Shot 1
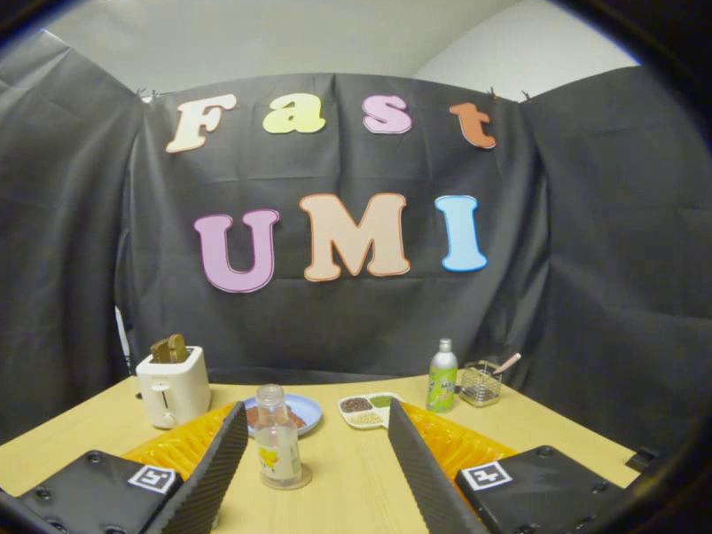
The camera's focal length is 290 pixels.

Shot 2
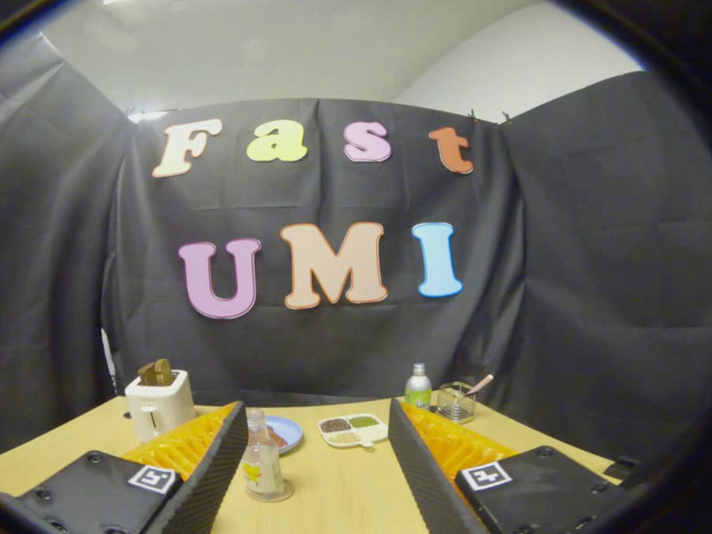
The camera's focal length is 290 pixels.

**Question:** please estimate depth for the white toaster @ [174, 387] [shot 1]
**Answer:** 0.427 m

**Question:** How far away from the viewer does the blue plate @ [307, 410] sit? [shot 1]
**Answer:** 0.565 m

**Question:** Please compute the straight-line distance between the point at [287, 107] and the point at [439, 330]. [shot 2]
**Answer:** 1.207 m

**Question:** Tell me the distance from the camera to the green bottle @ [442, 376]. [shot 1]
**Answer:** 0.557 m

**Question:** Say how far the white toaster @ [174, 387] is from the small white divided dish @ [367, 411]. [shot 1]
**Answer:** 0.417 m

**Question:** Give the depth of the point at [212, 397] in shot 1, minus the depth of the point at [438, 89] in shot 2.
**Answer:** -1.018 m

